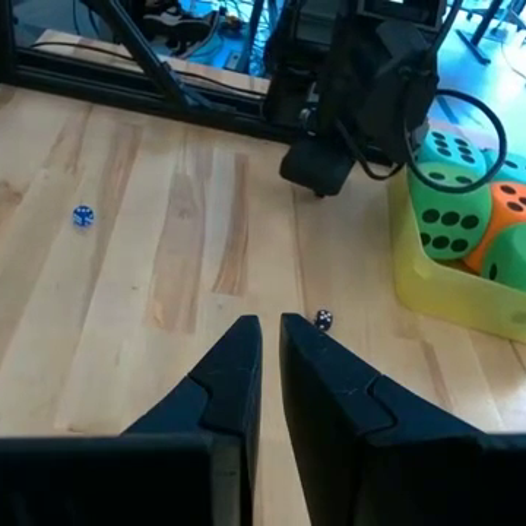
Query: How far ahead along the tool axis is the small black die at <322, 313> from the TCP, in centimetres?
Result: 28.8 centimetres
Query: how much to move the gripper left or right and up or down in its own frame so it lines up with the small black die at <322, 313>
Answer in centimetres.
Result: 6.8 centimetres right; 13.8 centimetres down
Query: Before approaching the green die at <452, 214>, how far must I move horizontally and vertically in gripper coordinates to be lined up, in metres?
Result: 0.206 metres right; 0.067 metres down
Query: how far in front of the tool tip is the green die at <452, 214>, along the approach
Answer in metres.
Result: 0.364 metres
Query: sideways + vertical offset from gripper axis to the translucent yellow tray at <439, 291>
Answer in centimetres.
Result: 18.4 centimetres right; 13.1 centimetres down
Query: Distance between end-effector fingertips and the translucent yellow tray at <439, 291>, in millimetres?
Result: 390 millimetres
